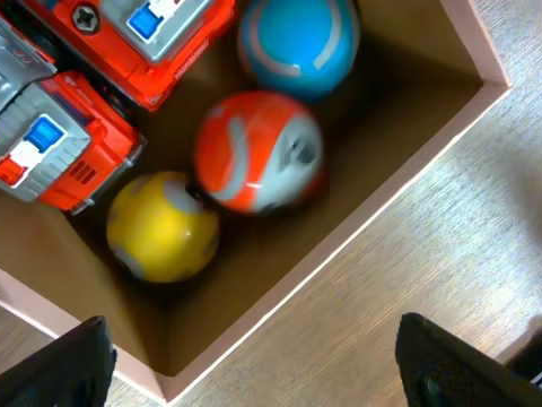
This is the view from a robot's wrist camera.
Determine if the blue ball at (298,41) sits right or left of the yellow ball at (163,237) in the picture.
right

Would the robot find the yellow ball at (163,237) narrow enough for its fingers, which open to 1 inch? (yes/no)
No

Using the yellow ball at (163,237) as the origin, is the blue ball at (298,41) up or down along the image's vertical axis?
up

